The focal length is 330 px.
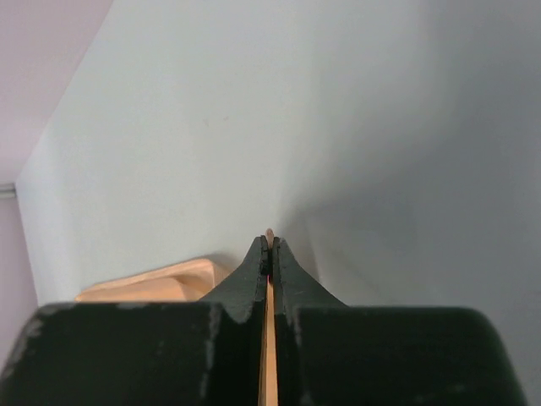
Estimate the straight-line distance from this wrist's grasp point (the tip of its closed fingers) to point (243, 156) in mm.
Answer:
54

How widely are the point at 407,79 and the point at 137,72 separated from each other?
20.7 cm

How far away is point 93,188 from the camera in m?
0.366

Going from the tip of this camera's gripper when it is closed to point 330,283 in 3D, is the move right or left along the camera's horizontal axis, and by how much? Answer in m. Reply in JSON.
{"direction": "right", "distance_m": 0.027}

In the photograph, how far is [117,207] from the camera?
318 millimetres

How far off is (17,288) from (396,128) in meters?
0.940

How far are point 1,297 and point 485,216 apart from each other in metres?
0.967

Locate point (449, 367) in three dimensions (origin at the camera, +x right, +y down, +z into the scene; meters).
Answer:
(0.016, 0.015, 0.030)

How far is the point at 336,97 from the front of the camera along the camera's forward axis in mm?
134

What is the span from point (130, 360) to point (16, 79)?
46.3cm

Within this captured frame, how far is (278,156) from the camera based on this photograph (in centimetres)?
16.1

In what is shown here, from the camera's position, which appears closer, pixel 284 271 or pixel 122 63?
pixel 284 271

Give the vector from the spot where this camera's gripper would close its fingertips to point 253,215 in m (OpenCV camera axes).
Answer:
(-0.010, -0.011, 0.031)

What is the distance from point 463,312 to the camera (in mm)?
34

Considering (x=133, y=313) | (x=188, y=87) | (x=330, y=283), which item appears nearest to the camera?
(x=133, y=313)

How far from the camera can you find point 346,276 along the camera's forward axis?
144mm

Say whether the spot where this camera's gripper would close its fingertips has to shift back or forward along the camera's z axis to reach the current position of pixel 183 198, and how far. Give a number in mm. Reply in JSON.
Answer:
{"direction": "forward", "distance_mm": 77}

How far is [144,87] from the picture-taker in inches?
9.55

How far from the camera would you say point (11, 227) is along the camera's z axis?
0.770m

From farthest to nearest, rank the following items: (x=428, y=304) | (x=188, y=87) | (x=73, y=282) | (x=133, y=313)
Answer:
(x=73, y=282)
(x=188, y=87)
(x=428, y=304)
(x=133, y=313)

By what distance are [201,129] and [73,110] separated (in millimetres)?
262

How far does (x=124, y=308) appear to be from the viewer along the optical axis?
0.113 ft

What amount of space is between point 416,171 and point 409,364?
0.098 meters

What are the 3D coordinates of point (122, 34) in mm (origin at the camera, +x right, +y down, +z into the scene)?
(-117, -132, 254)

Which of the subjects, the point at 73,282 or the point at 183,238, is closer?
the point at 183,238

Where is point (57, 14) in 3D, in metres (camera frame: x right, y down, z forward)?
(-0.190, -0.166, 0.285)

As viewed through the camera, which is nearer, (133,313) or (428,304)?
(133,313)
